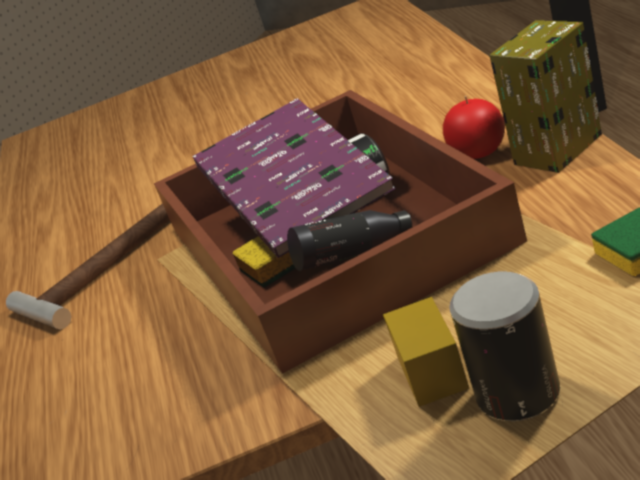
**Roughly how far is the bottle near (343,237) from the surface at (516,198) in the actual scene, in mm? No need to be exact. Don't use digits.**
one hundred eighty-six millimetres

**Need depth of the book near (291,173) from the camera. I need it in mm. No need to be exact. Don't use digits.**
one thousand one hundred forty-eight millimetres

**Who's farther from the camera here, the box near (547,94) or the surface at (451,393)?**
the box near (547,94)

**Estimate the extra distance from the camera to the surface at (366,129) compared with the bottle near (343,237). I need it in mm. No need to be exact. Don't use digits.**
two hundred eighty-seven millimetres

